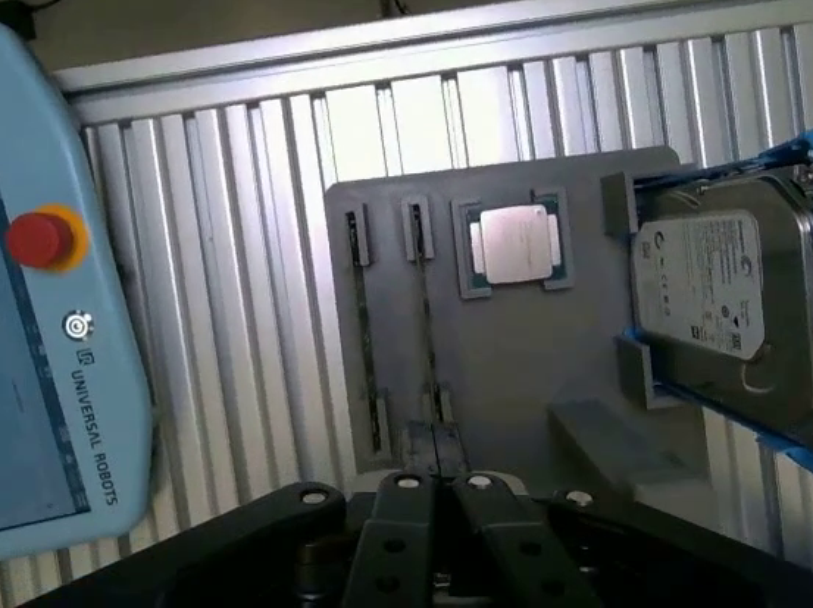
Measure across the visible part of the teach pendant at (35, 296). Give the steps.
Real size ≈ 27.7 cm
Opposite edges: (35, 60), (35, 552)
Size in the image = 552 − 60 = 492 px
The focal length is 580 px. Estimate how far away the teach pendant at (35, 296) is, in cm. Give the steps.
Distance from the camera = focal length × real size / size in the image = 580 × 27.7 / 492 = 32.7 cm
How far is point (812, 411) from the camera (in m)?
0.196
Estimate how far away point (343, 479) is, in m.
0.352
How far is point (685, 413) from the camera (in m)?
0.339
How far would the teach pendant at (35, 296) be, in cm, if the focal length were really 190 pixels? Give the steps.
Distance from the camera = focal length × real size / size in the image = 190 × 27.7 / 492 = 10.7 cm
